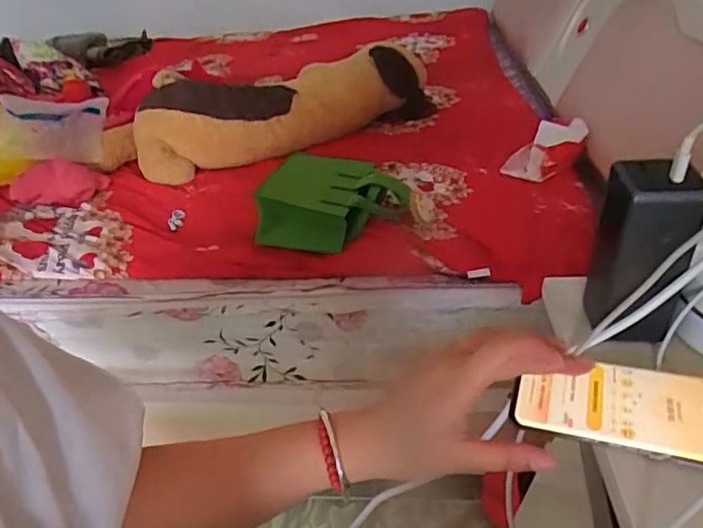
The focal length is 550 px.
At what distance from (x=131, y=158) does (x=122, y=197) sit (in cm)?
13.2

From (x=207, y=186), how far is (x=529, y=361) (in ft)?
3.63

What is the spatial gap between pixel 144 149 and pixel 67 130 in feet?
0.68

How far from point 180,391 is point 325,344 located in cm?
30.4

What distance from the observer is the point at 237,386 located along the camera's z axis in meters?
1.06

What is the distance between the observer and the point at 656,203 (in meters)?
0.36

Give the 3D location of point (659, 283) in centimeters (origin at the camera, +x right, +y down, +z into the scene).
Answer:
(20.9, 1.3, 38.4)

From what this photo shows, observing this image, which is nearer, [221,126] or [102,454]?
[102,454]

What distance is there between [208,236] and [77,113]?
2.051ft

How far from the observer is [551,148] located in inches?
45.60

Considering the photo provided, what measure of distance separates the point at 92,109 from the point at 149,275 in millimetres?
622

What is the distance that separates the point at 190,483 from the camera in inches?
14.78

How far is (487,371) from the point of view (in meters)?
0.34

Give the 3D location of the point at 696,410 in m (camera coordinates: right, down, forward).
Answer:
(0.220, 0.094, 0.359)

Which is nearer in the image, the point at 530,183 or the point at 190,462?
the point at 190,462

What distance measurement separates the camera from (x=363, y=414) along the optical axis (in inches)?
14.59

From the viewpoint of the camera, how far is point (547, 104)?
5.350 ft

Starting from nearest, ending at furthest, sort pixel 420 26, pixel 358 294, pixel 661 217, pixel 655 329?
pixel 661 217 → pixel 655 329 → pixel 358 294 → pixel 420 26

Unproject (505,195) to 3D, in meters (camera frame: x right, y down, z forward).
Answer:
(0.306, -0.135, 1.113)

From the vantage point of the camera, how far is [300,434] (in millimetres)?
371

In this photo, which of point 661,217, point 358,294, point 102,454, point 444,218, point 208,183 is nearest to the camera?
point 102,454

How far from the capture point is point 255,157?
136.2 cm
